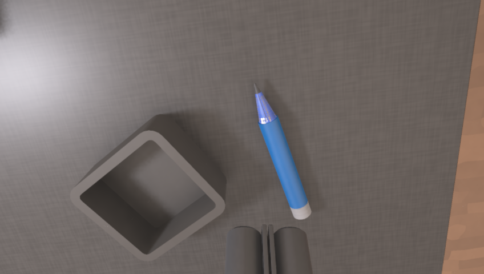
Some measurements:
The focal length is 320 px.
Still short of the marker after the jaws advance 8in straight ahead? no
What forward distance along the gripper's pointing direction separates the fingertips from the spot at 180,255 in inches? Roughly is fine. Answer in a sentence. For the fingertips to be even with the spot at 180,255, the arm must advance 4in.
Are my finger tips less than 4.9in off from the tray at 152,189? no
